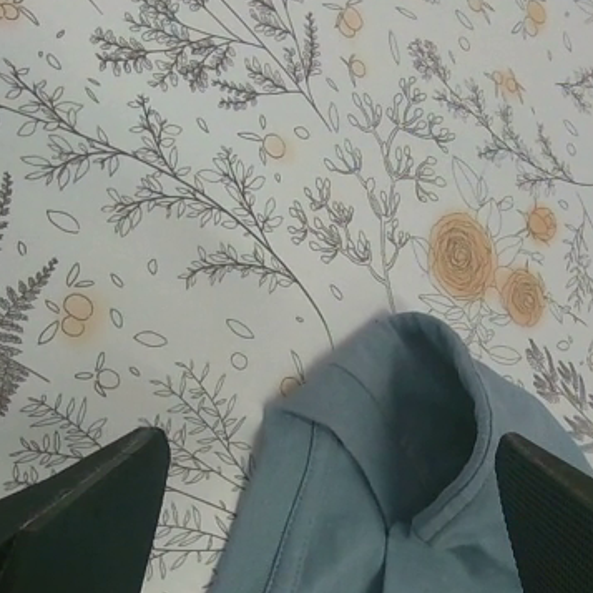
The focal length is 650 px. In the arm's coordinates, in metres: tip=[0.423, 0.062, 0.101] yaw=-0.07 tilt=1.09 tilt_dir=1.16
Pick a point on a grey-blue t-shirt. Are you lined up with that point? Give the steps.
Grey-blue t-shirt: at (369, 542)
Where the gripper would land if lowered vertically: (195, 442)
Error right in the picture ~ 0.068 m
Error up in the picture ~ -0.037 m
Picture right, in the arm's axes = (cos(yaw), sin(yaw)) = (cos(-0.07), sin(-0.07)) = (0.998, -0.070)
Picture up, in the arm's axes = (-sin(yaw), cos(yaw)) = (0.070, 0.998)
Move = error right * picture right + error up * picture up = 0.068 * (0.998, -0.070) + (-0.037) * (0.070, 0.998) = (0.065, -0.042) m
New position = tip + move = (0.423, 0.062) + (0.065, -0.042) = (0.488, 0.020) m
Distance to move = sqrt(0.065**2 + (-0.042)**2) = 0.077 m
Lined up (within 0.02 m)? 0.077 >= 0.02, so no
